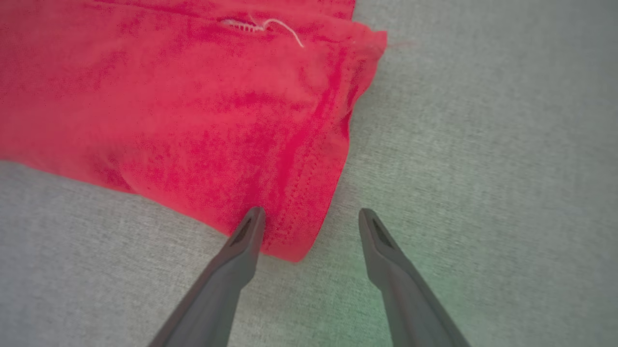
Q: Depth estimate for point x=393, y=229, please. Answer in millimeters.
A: 118 millimeters
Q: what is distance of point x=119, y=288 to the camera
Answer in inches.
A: 4.4 inches
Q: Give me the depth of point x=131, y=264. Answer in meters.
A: 0.112 meters
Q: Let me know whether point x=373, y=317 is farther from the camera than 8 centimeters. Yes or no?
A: Yes
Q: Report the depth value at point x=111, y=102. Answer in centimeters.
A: 11.3 centimeters
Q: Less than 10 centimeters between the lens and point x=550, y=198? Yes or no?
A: No
